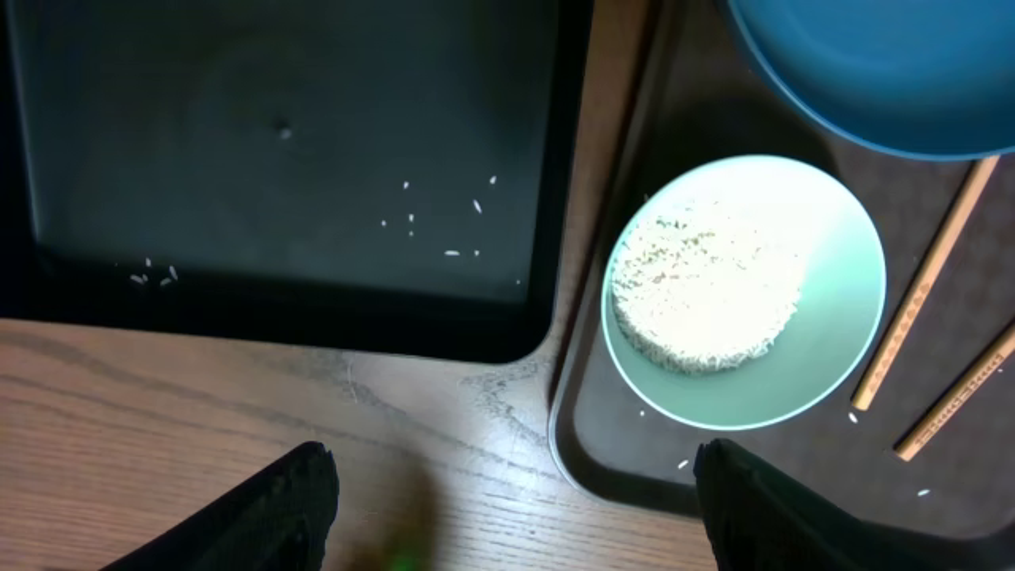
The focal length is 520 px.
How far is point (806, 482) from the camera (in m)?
0.288
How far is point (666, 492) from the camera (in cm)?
28.7
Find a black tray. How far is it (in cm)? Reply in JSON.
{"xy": [227, 124], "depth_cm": 24.2}
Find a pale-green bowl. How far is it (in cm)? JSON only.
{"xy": [738, 398], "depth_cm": 24.5}
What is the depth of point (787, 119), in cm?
24.1
